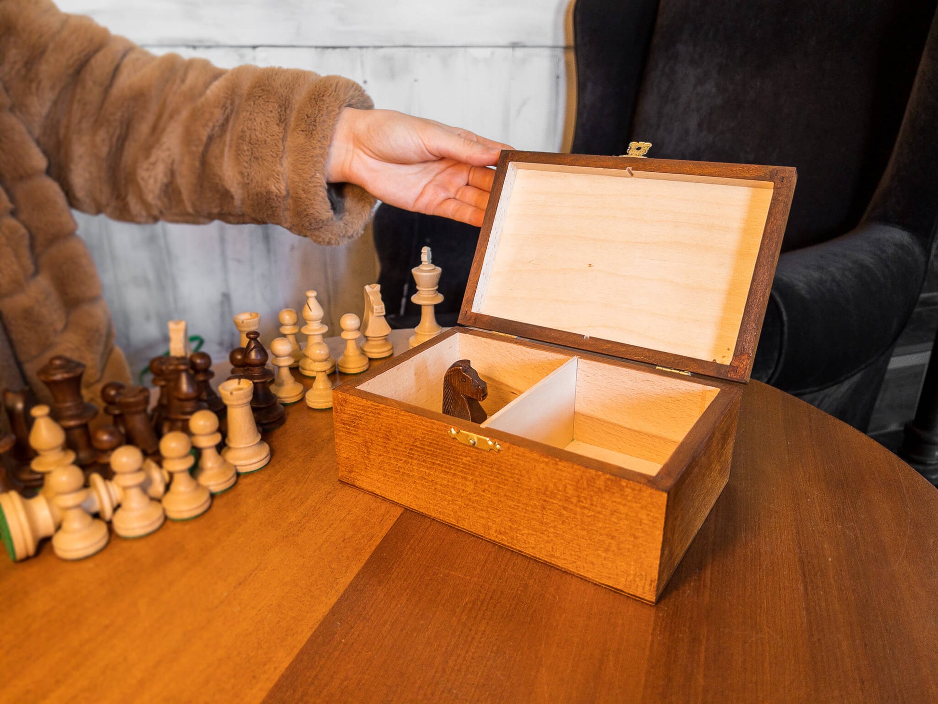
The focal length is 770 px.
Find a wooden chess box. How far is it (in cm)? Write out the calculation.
Position in the image: (584, 366)
Opposite edges: (461, 527), (734, 167)
Apparent size = √((734 − 461)² + (527 − 167)²) = 452 px
True size ≈ 30.4 cm
Depth = focal length × true size ÷ apparent size = 770 × 30.4 ÷ 452 = 51.8 cm
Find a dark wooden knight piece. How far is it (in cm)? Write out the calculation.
Position in the image: (463, 392)
Opposite edges: (456, 361), (474, 422)
Apparent size = √((474 − 456)² + (422 − 361)²) = 64 px
True size ≈ 4.3 cm
Depth = focal length × true size ÷ apparent size = 770 × 4.3 ÷ 64 = 51.7 cm
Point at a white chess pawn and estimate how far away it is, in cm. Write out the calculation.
Position in the image: (74, 515)
Opposite edges: (62, 467), (85, 557)
Apparent size = √((85 − 62)² + (557 − 467)²) = 93 px
True size ≈ 5.1 cm
Depth = focal length × true size ÷ apparent size = 770 × 5.1 ÷ 93 = 42.2 cm
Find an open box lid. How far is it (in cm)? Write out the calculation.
Position in the image: (631, 258)
Opposite edges: (476, 250), (775, 264)
Apparent size = √((775 − 476)² + (264 − 250)²) = 299 px
True size ≈ 21.3 cm
Depth = focal length × true size ÷ apparent size = 770 × 21.3 ÷ 299 = 54.9 cm
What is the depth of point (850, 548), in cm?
44.4
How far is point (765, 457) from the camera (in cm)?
53.0
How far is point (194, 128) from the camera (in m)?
0.613
